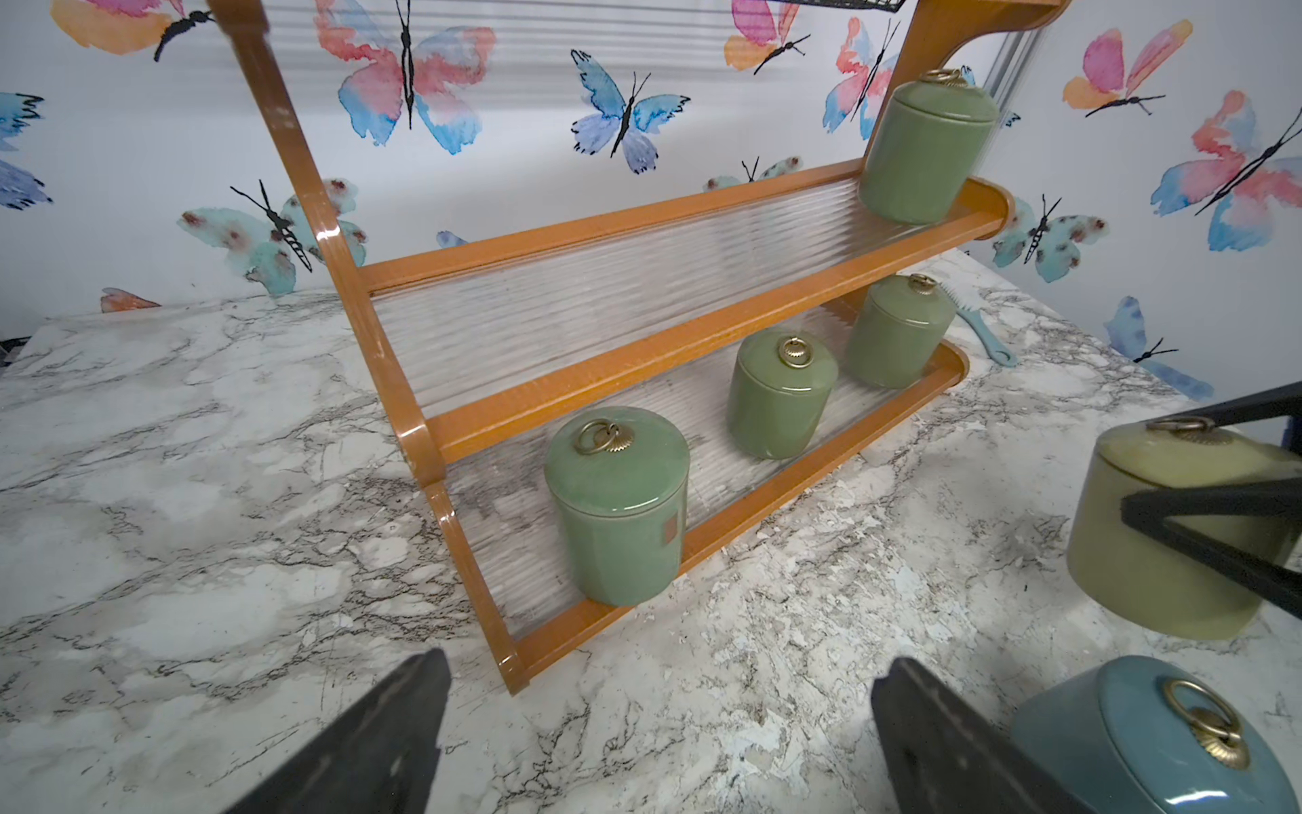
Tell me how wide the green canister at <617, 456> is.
About 6.7 cm.
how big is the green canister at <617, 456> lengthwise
I'd guess 10.8 cm.
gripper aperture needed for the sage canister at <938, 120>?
7.5 cm wide.
